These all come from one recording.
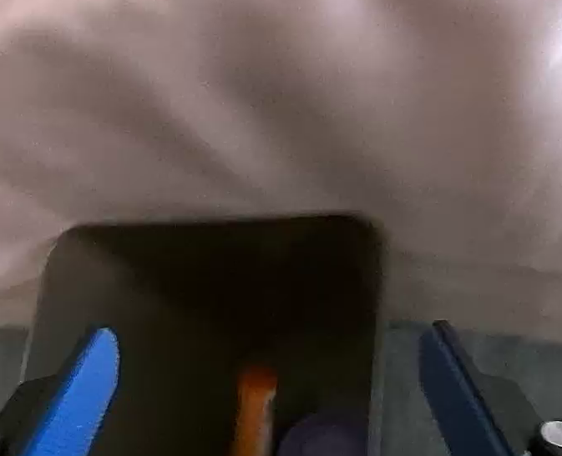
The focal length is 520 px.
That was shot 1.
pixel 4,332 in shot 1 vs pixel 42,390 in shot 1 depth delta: 44.0 centimeters.
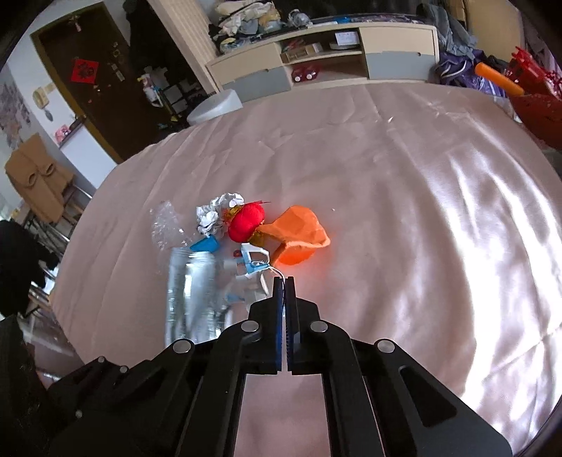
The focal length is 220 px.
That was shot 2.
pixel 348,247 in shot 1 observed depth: 23.5 centimeters.
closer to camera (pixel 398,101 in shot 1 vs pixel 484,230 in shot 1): Pixel 398,101 in shot 1.
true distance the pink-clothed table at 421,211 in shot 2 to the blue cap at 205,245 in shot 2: 18.7 centimeters.
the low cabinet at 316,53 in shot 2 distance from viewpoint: 101.9 centimeters.
